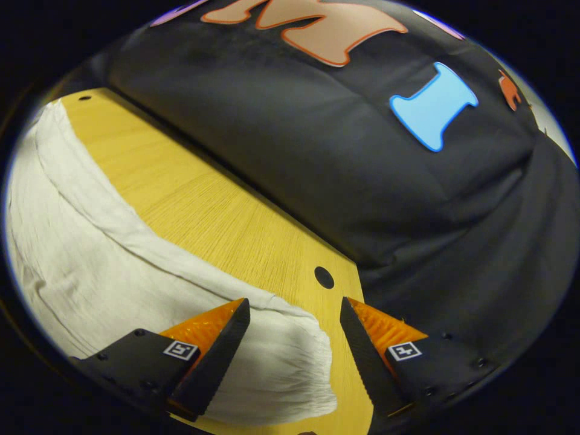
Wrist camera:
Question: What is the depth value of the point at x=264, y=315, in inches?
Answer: I'd estimate 7.3 inches.

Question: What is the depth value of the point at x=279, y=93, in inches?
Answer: I'd estimate 10.1 inches.

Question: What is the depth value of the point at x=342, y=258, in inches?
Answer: I'd estimate 18.4 inches.

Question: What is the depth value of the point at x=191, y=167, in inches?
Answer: I'd estimate 12.2 inches.

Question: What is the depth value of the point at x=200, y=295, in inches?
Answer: I'd estimate 6.3 inches.

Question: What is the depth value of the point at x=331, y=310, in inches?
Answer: I'd estimate 11.0 inches.

